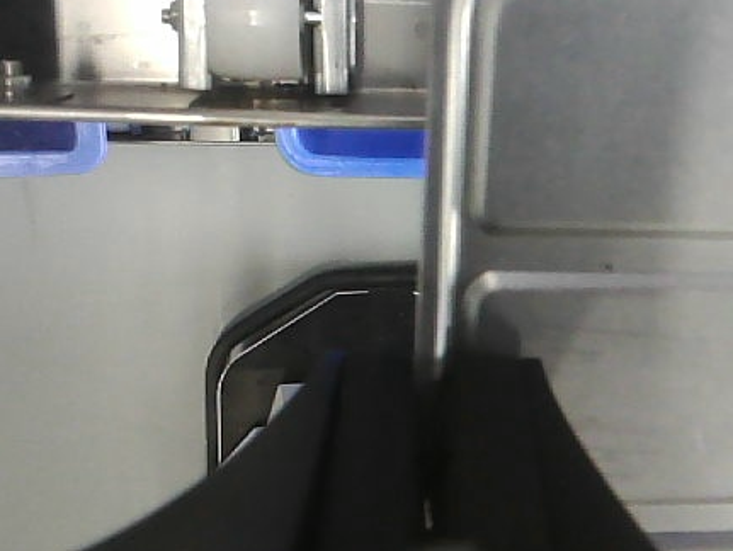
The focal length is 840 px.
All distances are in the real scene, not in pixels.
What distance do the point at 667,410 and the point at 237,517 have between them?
8.8 cm

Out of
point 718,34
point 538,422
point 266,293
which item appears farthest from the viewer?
point 266,293

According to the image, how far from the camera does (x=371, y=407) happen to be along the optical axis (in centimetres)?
10.4

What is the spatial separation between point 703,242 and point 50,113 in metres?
0.153

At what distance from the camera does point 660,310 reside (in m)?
0.135

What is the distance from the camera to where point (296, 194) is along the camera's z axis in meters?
0.968

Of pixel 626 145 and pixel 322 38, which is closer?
pixel 626 145

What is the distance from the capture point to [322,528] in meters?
0.082

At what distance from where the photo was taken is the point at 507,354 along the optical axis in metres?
0.134

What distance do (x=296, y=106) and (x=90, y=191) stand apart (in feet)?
2.616

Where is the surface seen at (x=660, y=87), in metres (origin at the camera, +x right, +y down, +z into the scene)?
(0.044, -0.028, 0.122)

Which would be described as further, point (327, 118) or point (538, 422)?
point (327, 118)

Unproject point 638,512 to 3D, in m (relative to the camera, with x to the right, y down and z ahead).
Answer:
(0.048, 0.042, 0.147)

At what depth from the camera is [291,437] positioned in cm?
9.5

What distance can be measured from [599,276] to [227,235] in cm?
86.9

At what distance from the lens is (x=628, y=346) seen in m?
0.136

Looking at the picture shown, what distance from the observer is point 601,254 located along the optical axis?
0.130 m

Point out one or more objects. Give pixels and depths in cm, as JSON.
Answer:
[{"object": "tray", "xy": [706, 119], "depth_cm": 12.5}]
